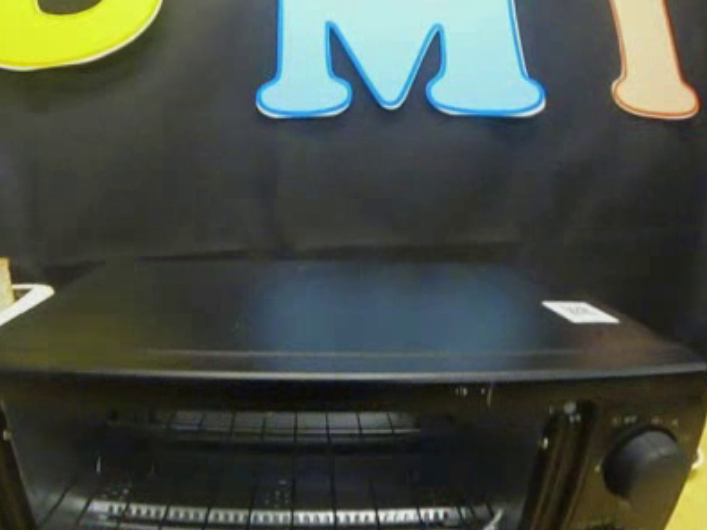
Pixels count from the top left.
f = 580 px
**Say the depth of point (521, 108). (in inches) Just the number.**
26.4

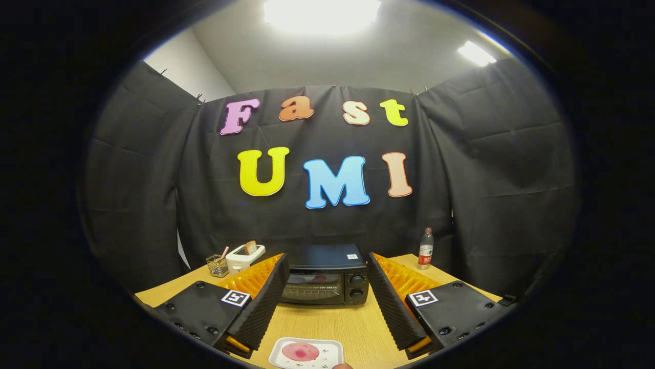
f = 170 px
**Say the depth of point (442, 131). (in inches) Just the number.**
34.1

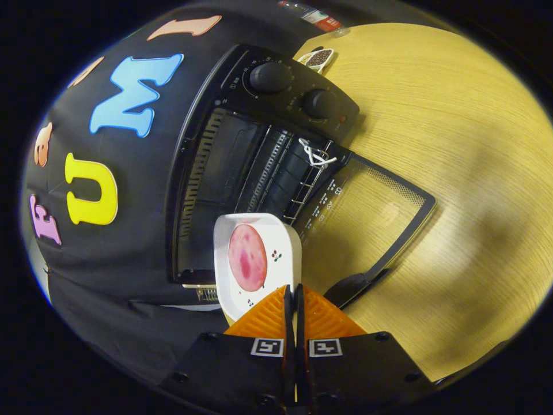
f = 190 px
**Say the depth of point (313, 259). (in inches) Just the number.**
9.3

